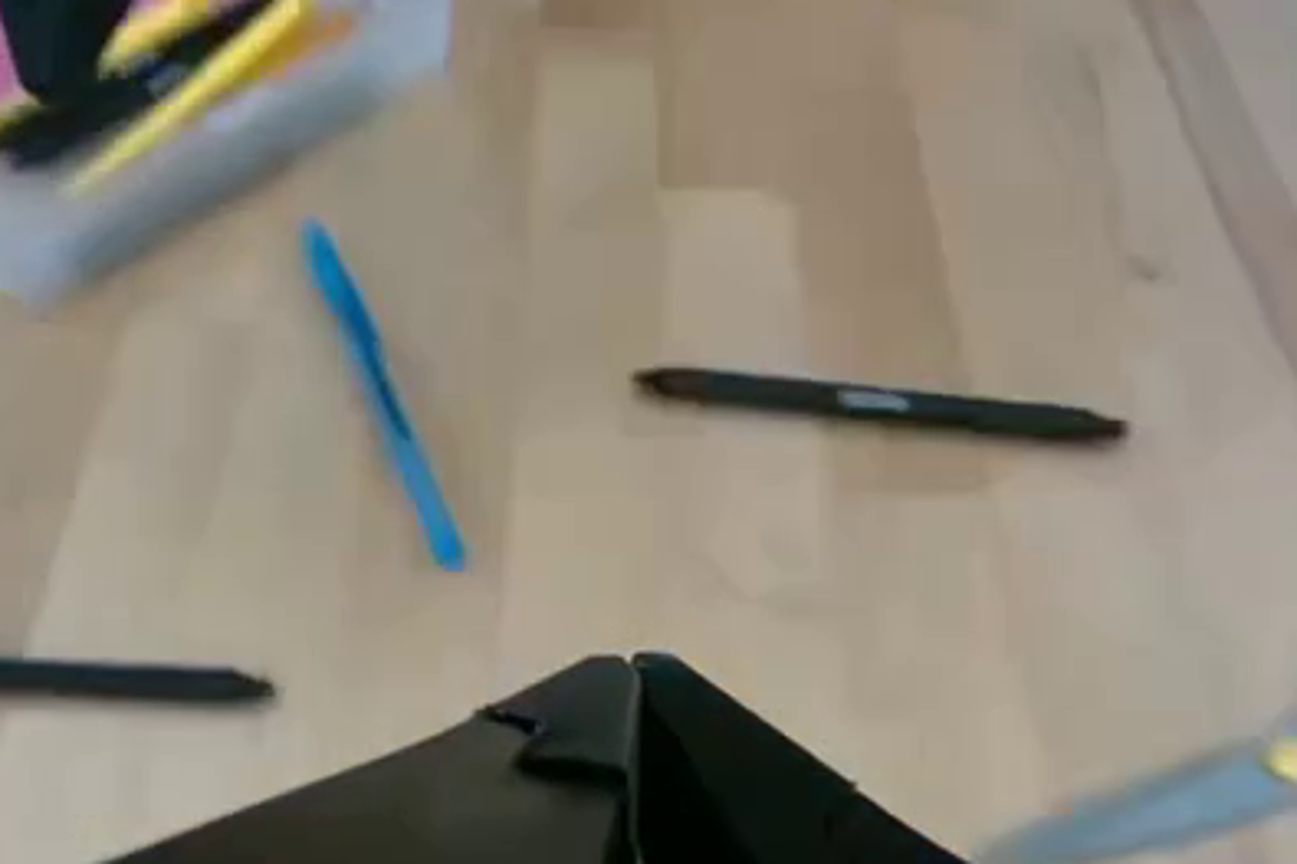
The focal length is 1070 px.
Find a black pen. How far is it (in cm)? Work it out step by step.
Location: (1026, 418)
Opposite edges: (635, 379), (1124, 431)
Apparent size = √((1124 − 635)² + (431 − 379)²) = 492 px
Real size ≈ 14.6 cm
Distance = focal length × real size / apparent size = 1070 × 14.6 / 492 = 31.8 cm
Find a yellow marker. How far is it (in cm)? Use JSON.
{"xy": [228, 70], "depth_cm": 42.5}
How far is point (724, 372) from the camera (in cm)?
33.6
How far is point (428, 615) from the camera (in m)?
0.30
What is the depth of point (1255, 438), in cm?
31.3
